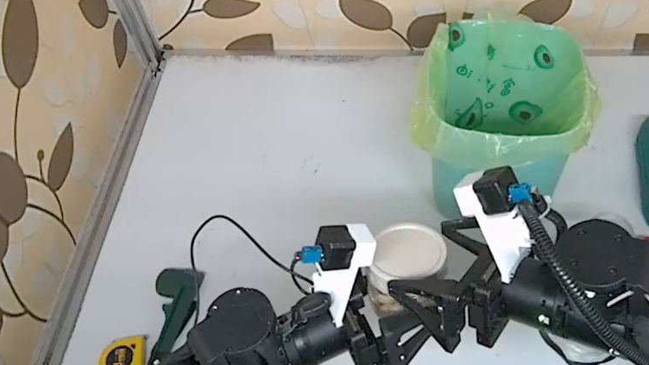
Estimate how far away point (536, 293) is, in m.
0.53
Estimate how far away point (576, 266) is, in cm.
45.7
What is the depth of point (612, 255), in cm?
45.6
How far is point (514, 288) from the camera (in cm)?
53.7
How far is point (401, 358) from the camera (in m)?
0.59
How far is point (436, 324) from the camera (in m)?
0.56
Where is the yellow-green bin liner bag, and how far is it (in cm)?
(496, 95), 100.3 cm
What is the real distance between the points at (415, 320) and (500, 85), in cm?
48.5
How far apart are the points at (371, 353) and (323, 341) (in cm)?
4.6
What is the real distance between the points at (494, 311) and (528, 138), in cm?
28.7
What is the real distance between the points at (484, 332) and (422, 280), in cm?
6.8
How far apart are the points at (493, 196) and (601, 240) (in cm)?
9.2
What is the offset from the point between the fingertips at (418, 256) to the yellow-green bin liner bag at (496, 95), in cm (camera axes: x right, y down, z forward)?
12.5, -17.1, 38.7
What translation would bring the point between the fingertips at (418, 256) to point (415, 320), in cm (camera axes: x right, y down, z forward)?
-0.2, 5.3, -2.7
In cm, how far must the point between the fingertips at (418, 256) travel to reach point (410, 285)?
6.2
